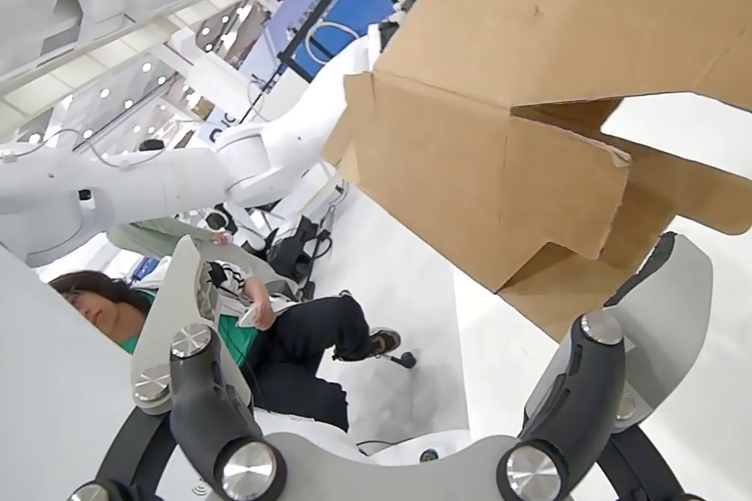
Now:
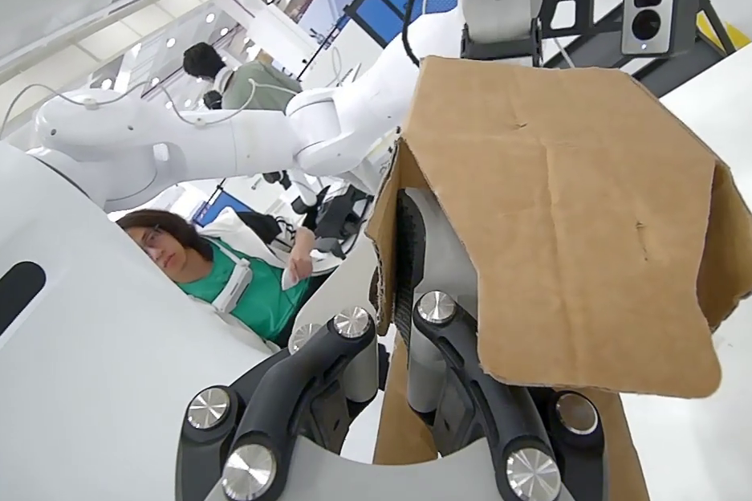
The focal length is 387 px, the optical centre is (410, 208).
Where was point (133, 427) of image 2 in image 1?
[59, 481]
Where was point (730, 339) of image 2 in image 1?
hidden
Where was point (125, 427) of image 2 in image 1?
[51, 481]
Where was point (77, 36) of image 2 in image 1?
[2, 91]
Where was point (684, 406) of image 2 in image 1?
hidden
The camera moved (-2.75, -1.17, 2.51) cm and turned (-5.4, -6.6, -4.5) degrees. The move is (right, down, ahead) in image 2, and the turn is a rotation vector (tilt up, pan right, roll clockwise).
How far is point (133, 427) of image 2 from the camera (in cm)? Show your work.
In image 1: (59, 481)
Lens distortion: too large to triangulate
Depth by eye: about 28.0 cm
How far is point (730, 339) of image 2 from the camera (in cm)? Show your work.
In image 1: hidden, so can't triangulate
Depth by eye: about 30.8 cm
